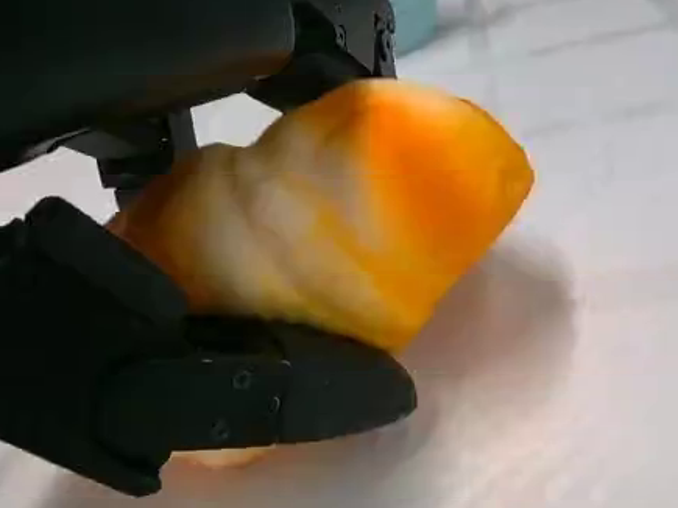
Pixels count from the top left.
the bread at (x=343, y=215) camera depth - 0.106 metres
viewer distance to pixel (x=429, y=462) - 0.121 metres
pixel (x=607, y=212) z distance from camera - 0.169 metres
